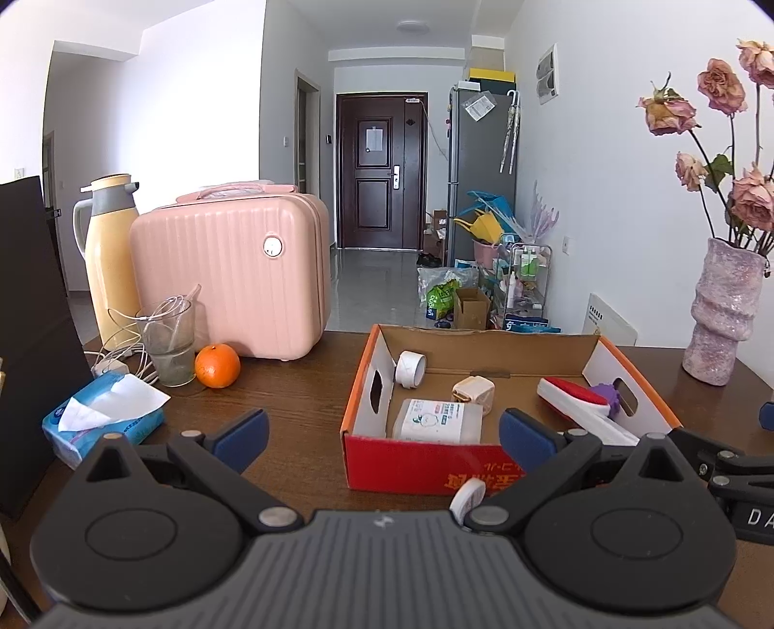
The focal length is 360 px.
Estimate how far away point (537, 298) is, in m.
1.988
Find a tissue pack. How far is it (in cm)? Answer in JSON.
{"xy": [102, 421], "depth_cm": 26.4}
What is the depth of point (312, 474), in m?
0.328
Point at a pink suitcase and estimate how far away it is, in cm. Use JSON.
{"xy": [232, 276], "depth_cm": 46.2}
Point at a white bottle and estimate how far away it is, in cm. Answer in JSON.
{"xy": [438, 421], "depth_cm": 33.8}
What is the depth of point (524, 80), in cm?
220.6
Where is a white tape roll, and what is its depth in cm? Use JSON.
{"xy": [410, 369], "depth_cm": 44.9}
